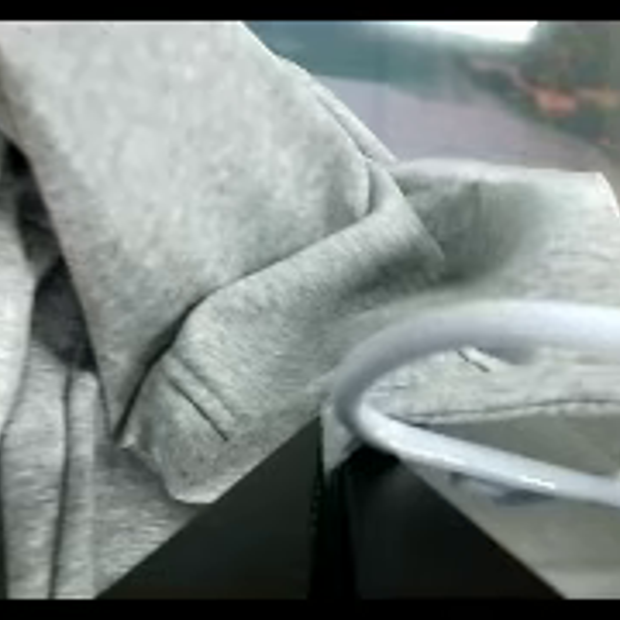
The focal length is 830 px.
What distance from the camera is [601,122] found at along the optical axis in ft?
1.647

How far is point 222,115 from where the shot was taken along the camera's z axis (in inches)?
11.59

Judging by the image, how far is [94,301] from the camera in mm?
267

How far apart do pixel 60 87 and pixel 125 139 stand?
0.027 metres

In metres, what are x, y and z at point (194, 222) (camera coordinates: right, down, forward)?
(-0.040, -0.031, 0.288)

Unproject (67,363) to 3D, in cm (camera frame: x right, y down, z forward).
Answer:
(-8.3, 1.8, 28.2)

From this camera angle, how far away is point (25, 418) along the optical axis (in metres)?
0.265

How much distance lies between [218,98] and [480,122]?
0.176 m

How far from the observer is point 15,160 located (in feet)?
0.788

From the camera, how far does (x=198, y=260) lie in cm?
29.1

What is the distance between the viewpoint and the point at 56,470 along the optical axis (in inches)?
10.40

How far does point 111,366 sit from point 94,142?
3.01 inches

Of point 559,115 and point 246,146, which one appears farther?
point 559,115

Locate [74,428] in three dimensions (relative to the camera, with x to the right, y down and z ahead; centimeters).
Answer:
(-7.9, 4.0, 27.6)

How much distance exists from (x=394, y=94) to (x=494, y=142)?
80mm

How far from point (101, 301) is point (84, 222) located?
0.094ft

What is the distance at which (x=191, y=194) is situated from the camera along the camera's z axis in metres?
0.286

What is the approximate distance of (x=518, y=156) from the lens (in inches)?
17.66

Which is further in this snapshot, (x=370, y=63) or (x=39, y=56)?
(x=370, y=63)

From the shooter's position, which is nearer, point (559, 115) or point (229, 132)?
point (229, 132)

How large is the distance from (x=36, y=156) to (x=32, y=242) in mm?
27
